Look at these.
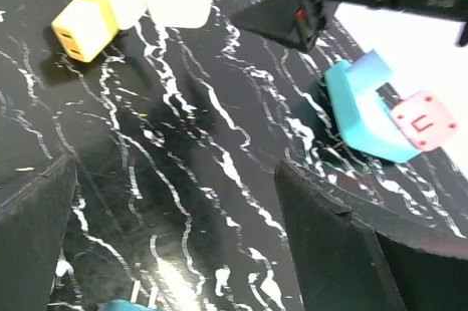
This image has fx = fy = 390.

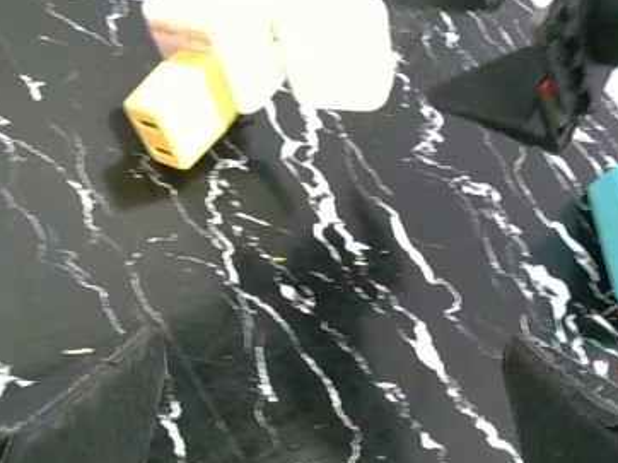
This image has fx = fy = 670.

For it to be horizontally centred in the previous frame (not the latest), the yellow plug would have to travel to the right.
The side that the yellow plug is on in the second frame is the left.
